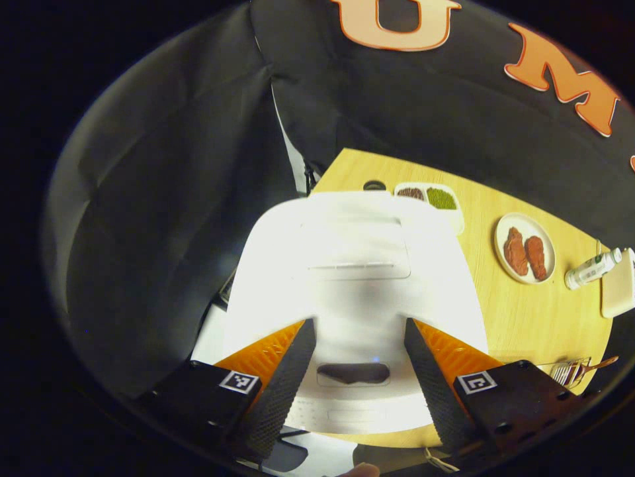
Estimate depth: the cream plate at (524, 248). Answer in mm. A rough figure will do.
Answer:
298
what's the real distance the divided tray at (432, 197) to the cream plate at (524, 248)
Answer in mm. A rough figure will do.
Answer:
265
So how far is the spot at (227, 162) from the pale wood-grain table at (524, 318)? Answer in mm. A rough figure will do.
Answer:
916
